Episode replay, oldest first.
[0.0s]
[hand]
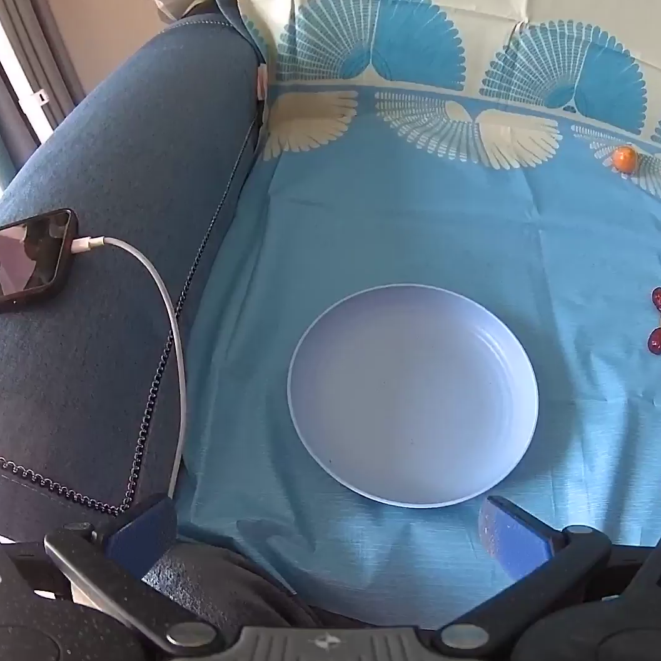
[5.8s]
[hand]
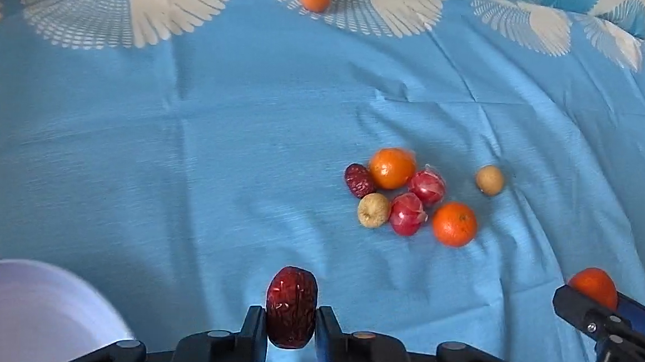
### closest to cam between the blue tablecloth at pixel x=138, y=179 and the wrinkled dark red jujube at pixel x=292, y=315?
The wrinkled dark red jujube.

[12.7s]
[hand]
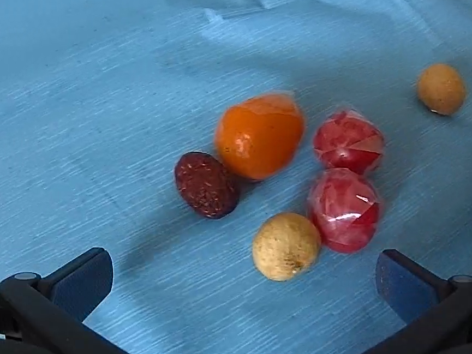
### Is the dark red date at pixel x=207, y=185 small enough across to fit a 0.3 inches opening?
No.

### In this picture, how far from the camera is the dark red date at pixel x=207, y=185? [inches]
6.5 inches.

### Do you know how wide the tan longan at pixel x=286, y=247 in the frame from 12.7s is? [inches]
1.1 inches.

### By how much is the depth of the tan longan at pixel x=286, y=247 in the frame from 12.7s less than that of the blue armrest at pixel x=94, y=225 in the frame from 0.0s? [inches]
5.9 inches.

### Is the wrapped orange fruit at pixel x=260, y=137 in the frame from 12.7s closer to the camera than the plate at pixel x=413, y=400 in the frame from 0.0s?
Yes.

